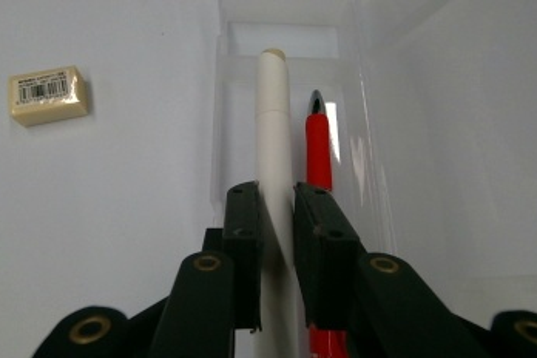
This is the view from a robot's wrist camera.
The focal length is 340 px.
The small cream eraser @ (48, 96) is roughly 24 millimetres across.
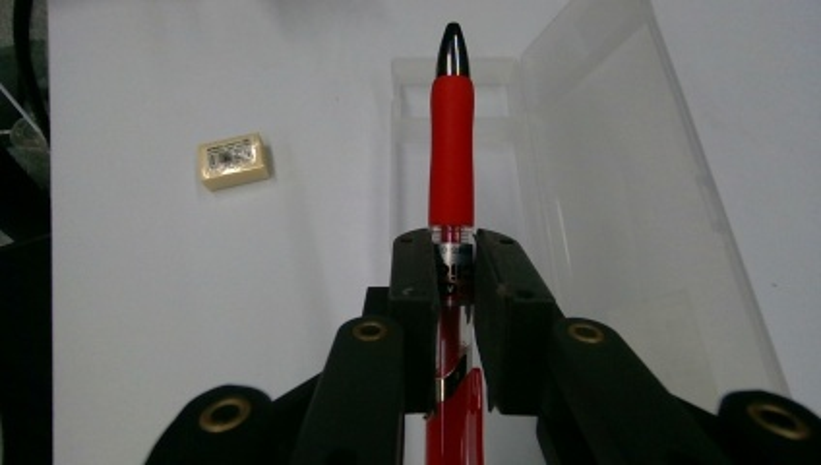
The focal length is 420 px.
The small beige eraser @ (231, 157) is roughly 23 millimetres across.
